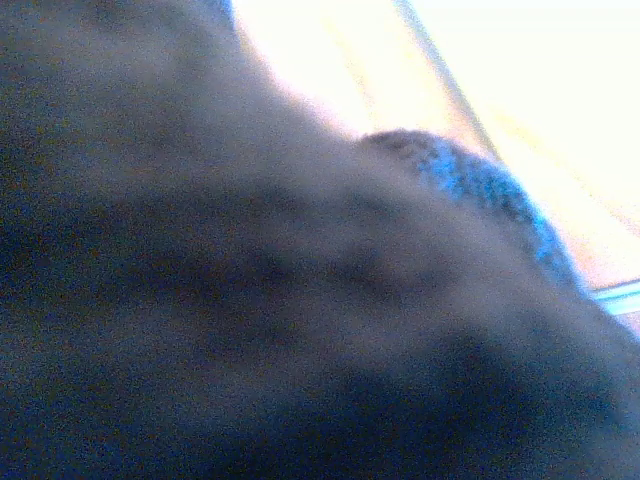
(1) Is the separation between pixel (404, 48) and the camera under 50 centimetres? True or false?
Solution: True.
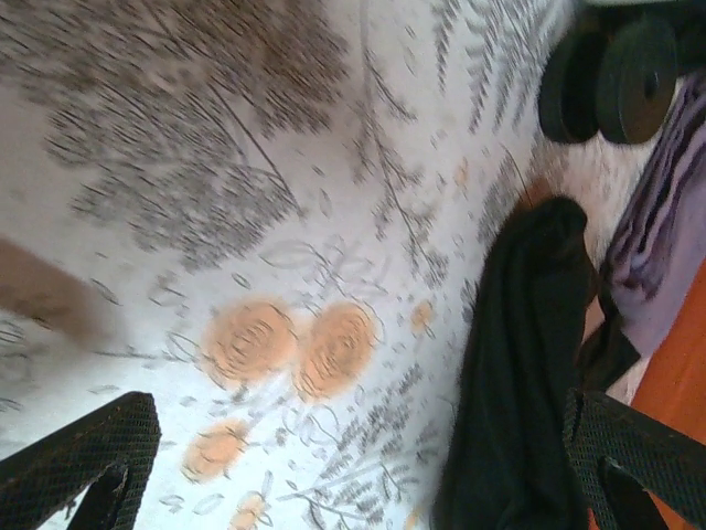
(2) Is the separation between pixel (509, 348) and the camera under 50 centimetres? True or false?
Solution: True.
